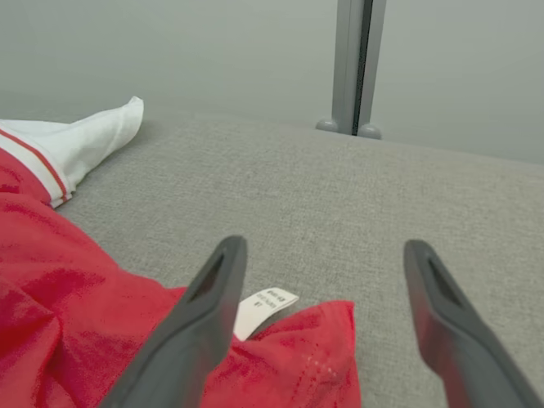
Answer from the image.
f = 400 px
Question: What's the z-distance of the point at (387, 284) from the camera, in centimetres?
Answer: 20.2 cm.

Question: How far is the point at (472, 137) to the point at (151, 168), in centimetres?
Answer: 48.0 cm.

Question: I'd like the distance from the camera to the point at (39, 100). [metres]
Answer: 0.439 m.

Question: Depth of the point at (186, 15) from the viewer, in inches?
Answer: 25.2 in.

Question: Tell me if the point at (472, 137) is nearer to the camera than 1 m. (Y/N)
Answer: Y.

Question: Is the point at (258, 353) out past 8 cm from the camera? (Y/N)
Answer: Y.

